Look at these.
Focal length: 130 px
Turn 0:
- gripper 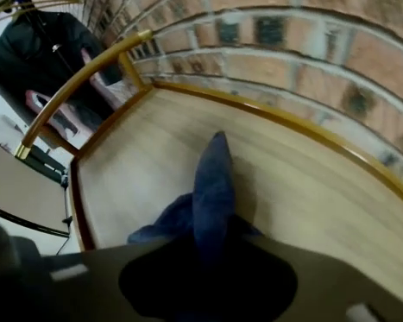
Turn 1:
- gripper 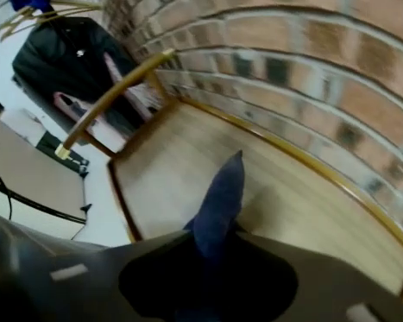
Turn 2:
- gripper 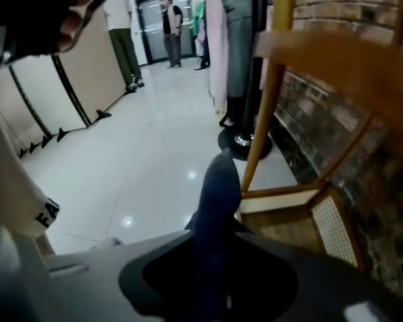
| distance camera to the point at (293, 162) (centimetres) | 52.4 |
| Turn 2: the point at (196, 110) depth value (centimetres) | 101.8 |
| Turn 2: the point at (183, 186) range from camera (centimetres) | 53.7 |
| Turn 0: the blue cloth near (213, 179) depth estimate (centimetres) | 10.0 |
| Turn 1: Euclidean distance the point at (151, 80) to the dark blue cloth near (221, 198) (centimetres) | 34.1 |
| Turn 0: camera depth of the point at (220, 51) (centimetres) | 19.4 |
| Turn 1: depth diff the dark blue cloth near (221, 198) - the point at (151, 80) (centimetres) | -19.8 |
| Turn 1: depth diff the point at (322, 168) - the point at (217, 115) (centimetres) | -13.8 |
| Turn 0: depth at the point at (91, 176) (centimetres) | 20.4 |
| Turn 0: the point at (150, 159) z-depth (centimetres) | 17.5 |
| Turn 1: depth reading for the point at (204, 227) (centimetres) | 8.8 |
